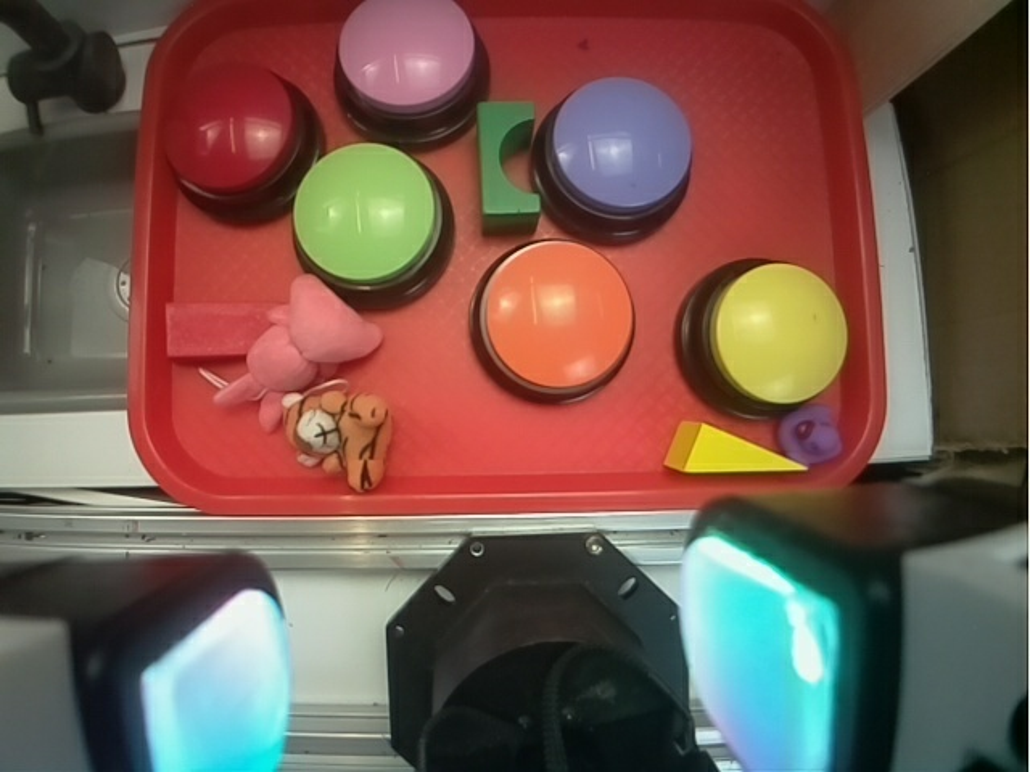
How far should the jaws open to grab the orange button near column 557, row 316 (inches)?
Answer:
3 in
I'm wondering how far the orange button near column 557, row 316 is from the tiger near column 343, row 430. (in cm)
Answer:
12 cm
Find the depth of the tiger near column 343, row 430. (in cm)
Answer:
26 cm
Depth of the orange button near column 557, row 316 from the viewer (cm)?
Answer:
25 cm
